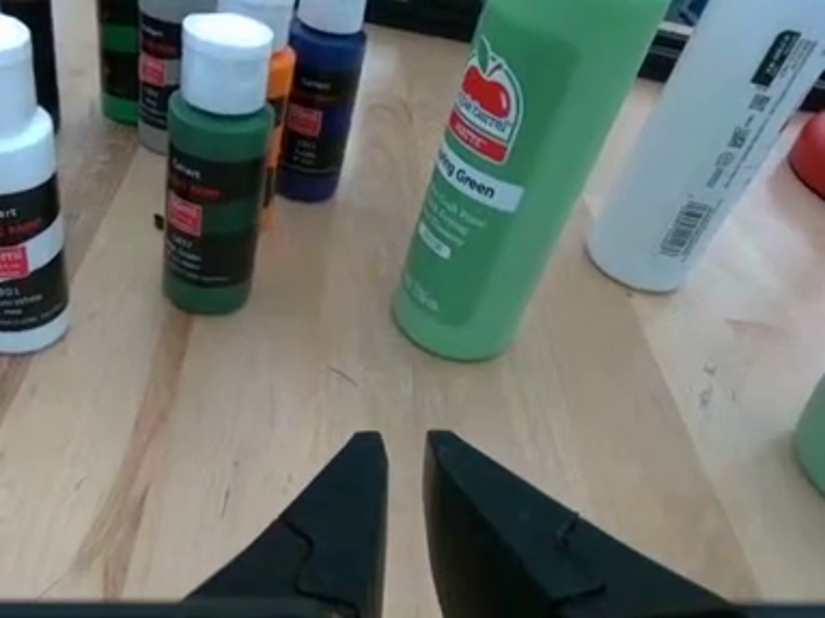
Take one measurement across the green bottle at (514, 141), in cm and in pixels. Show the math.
True size ~ 4.7 cm
Edges: (450, 112), (587, 174)
Size in the image = sqrt((587 - 450)**2 + (174 - 112)**2) = 150 px
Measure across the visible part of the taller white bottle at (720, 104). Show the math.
True size ~ 4.7 cm
Edges: (673, 73), (774, 139)
Size in the image = sqrt((774 - 673)**2 + (139 - 73)**2) = 121 px
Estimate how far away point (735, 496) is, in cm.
23.9
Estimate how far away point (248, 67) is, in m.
0.204
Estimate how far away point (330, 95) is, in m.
0.293
